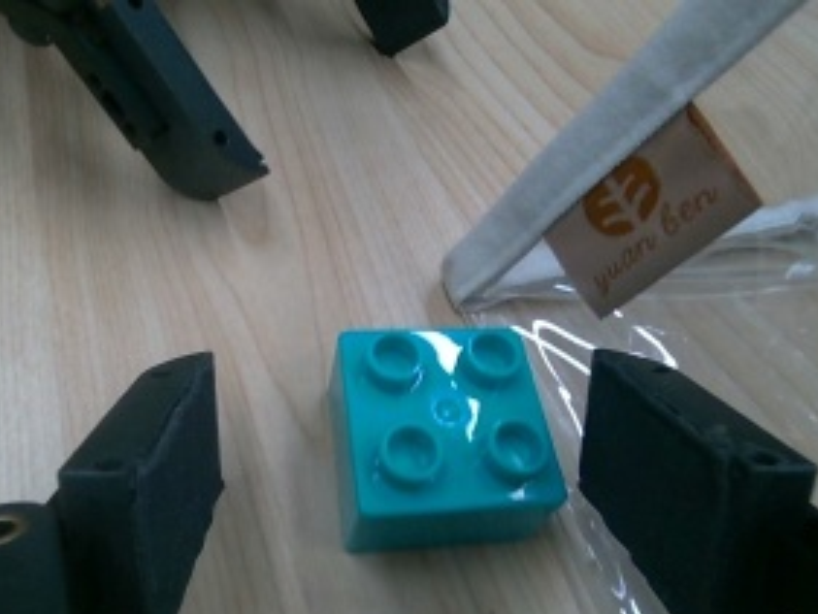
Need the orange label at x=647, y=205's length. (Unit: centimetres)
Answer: about 3.0 cm
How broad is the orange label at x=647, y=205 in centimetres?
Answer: about 1.7 cm
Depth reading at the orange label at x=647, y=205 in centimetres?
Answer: about 9.6 cm
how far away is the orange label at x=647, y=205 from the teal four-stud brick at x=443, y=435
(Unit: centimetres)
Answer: about 4.7 cm
